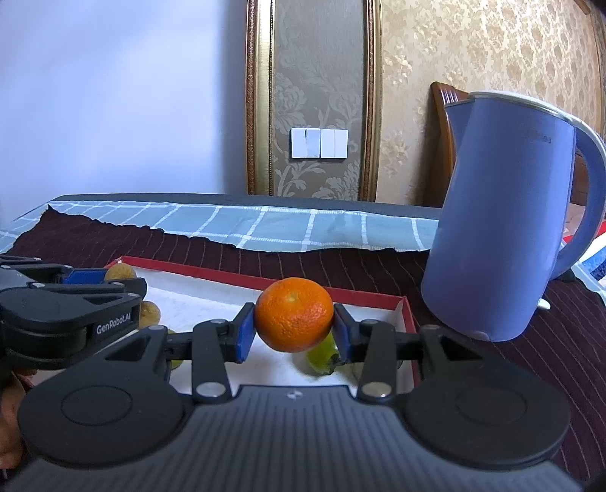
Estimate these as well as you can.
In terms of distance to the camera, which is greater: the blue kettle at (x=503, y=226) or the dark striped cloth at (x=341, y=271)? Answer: the dark striped cloth
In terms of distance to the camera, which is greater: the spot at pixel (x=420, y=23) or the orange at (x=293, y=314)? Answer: the spot at pixel (x=420, y=23)
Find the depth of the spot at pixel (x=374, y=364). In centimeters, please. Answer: 7cm
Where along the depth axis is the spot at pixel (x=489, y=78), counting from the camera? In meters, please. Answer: 0.82m
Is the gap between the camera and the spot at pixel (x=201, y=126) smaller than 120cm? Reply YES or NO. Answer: YES
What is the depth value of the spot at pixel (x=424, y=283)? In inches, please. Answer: 12in
